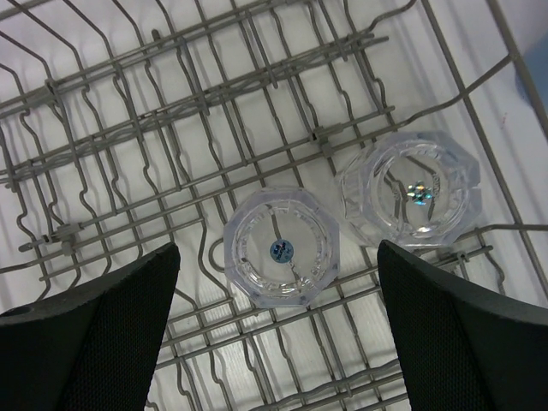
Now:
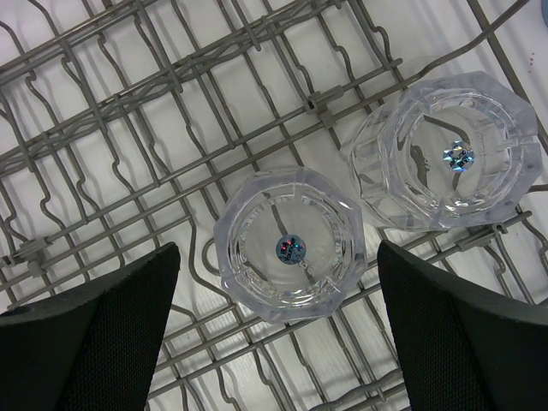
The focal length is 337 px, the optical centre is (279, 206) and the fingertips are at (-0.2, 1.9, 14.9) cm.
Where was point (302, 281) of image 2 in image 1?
[288, 277]
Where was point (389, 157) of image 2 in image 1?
[365, 188]
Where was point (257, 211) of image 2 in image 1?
[258, 218]
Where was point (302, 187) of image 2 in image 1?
[295, 204]
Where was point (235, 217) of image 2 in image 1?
[241, 221]
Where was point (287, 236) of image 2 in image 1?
[280, 240]
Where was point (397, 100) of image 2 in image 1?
[380, 143]
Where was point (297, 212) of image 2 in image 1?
[290, 223]
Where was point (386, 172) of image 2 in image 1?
[361, 200]
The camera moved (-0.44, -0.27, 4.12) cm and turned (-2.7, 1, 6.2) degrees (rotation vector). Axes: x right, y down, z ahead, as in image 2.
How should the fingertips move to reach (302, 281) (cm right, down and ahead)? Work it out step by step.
In image 1: (288, 277)
Lens distortion: small
With the camera's turn undone = (288, 277) rotated by (2.7, -1, -6.2) degrees = (289, 260)
Shift in y = 260 - 281 = -21 px
Pixels from centre = 260 - 206 = 54 px
Depth = (focal length × move down - pixels from centre × move ahead) / shift = (337 × (-0.27) - 54 × 4.12) / (-21) = (-90.99 - 222.48) / (-21) = -313.47 / (-21) = 14.9 cm
Right of the camera = (x - centre x) × depth / focal length = (302 - 279) × 14.9 / 337 = 1.0 cm
Down from the camera = (y - centre y) × depth / focal length = (281 - 206) × 14.9 / 337 = 3.3 cm
From the fingertips = (right, down, depth) - fingertips = (1.0, 3.3, 14.9) - (-0.2, 1.9, 14.9) = (1.2, 1.4, 0.0) cm
Between the fingers? yes
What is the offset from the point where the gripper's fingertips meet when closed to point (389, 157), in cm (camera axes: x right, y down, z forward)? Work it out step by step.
In image 1: (365, 188)
Lens distortion: small
With the camera's turn undone = (365, 188) rotated by (2.7, -1, -6.2) degrees = (356, 163)
Shift in x = 356 - 389 = -33 px
Pixels from centre = 356 - 279 = 77 px
Depth = (focal length × move right - pixels from centre × move ahead) / shift = (337 × (-0.44) - 77 × 4.12) / (-33) = (-148.28 - 317.24) / (-33) = -465.52 / (-33) = 14.1 cm
Right of the camera = (x - centre x) × depth / focal length = (389 - 279) × 14.1 / 337 = 4.6 cm
Down from the camera = (y - centre y) × depth / focal length = (157 - 206) × 14.1 / 337 = -2.1 cm
From the fingertips = (right, down, depth) - fingertips = (4.6, -2.1, 14.1) - (-0.2, 1.9, 14.9) = (4.8, -4.0, -0.8) cm
Between the fingers? no
